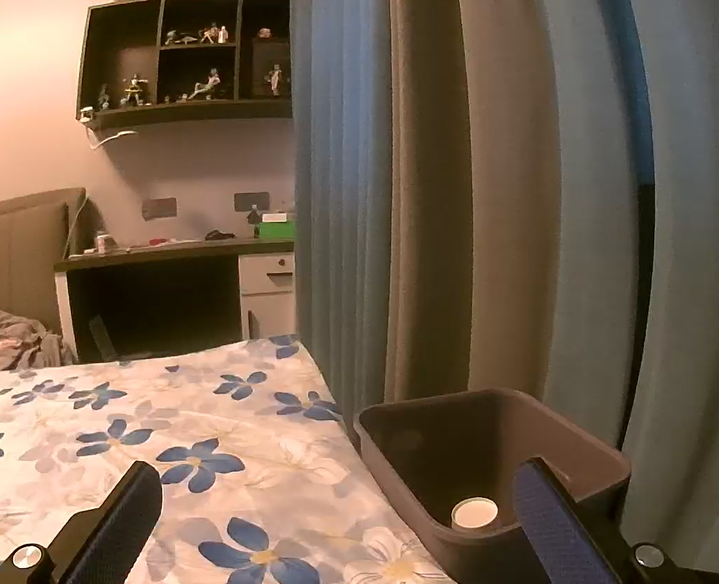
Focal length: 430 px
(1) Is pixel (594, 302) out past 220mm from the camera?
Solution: yes
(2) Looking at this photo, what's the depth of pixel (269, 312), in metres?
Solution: Roughly 1.573m from the viewpoint.
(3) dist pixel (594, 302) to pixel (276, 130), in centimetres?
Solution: That's roughly 193.3cm.
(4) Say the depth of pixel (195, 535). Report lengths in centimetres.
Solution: I'd say 29.7cm.
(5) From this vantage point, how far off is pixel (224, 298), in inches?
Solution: That's 63.8in.
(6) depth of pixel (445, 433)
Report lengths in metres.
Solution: Depth: 0.494m.
